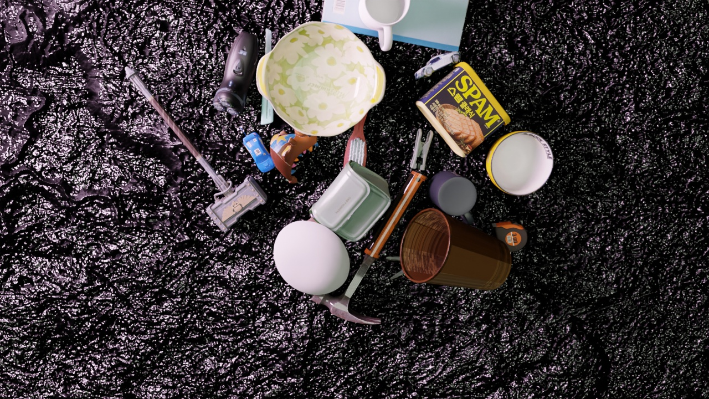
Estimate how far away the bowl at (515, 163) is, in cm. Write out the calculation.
Edges: (485, 163), (553, 163)
Real span across the view ≈ 12.5 cm
Span in pixels = 553 - 485 = 68 px
Focal length ≈ 510 px
Depth = focal length × real span / span in pixels = 510 × 12.5 / 68 = 93.8 cm
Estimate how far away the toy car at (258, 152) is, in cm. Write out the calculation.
Edges: (248, 134), (269, 171)
Real span across the view ≈ 7.5 cm
Span in pixels = √((269 - 248)² + (171 - 134)²) = 43 px
Depth = focal length × real span / span in pixels = 510 × 7.5 / 43 = 89.0 cm
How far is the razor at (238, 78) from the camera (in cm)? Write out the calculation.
Edges: (251, 34), (225, 111)
Real span across the view ≈ 13.9 cm
Span in pixels = √((251 - 225)² + (111 - 34)²) = 81 px
Depth = focal length × real span / span in pixels = 510 × 13.9 / 81 = 87.5 cm
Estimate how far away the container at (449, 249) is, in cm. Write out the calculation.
Edges: (399, 252), (510, 252)
Real span across the view ≈ 20.1 cm
Span in pixels = 510 - 399 = 111 px
Depth = focal length × real span / span in pixels = 510 × 20.1 / 111 = 92.4 cm
